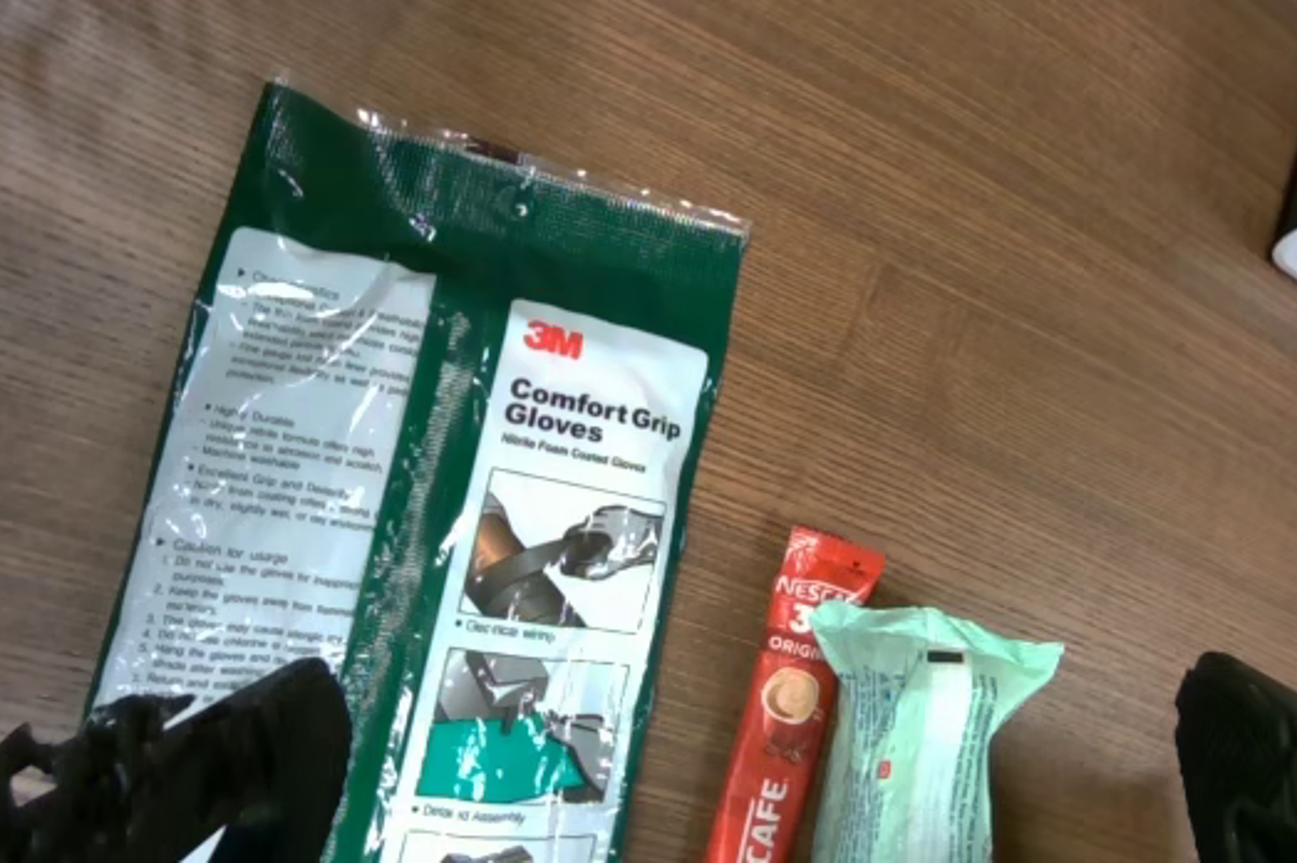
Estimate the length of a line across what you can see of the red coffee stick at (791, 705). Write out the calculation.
True size ~ 2.5 cm
Opposite edges: (750, 692), (828, 717)
Apparent size = sqrt((828 - 750)**2 + (717 - 692)**2) = 82 px
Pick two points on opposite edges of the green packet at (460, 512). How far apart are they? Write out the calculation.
True size ~ 13.2 cm
Opposite edges: (161, 434), (672, 568)
Apparent size = sqrt((672 - 161)**2 + (568 - 434)**2) = 528 px
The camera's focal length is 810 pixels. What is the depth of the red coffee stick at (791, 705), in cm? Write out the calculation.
Depth = focal length * true size / apparent size = 810 * 2.5 / 82 = 24.7 cm
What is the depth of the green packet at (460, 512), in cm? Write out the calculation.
Depth = focal length * true size / apparent size = 810 * 13.2 / 528 = 20.2 cm
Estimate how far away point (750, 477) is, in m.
0.255
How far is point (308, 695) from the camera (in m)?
0.085
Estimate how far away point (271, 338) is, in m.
0.201
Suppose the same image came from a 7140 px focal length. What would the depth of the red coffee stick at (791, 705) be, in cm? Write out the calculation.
Depth = focal length * true size / apparent size = 7140 * 2.5 / 82 = 217.7 cm
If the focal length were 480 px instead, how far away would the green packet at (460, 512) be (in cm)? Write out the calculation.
Depth = focal length * true size / apparent size = 480 * 13.2 / 528 = 12.0 cm
